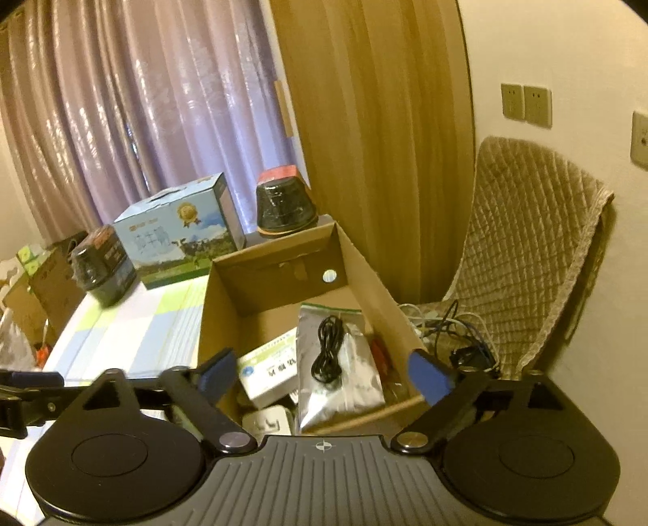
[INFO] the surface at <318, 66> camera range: 59.4 cm
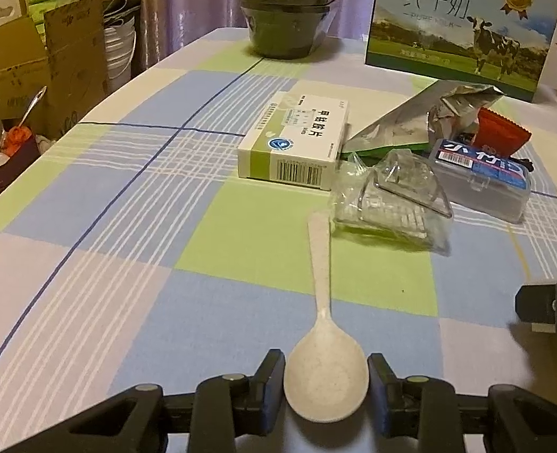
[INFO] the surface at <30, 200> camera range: 27.1 cm
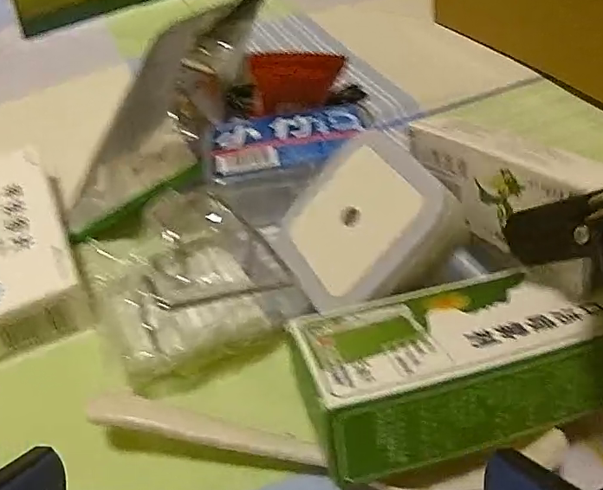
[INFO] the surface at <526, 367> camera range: 17.5 cm
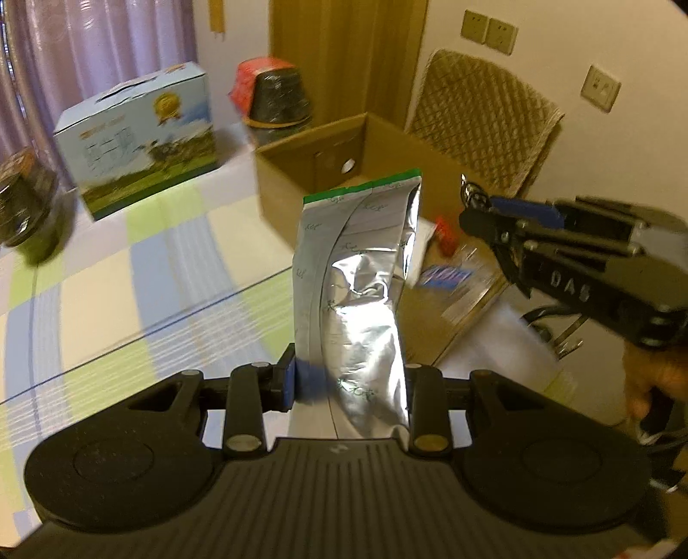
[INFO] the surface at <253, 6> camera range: 55.3 cm
